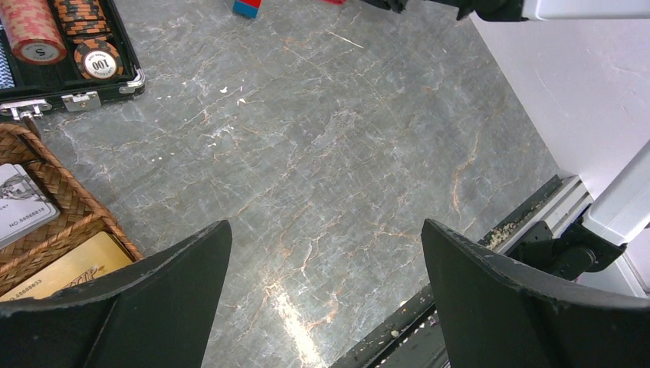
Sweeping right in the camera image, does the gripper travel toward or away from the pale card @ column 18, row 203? Away from.
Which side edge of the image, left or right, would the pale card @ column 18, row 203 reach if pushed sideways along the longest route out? Right.
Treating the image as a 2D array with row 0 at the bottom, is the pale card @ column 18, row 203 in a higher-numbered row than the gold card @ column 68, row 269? Yes.
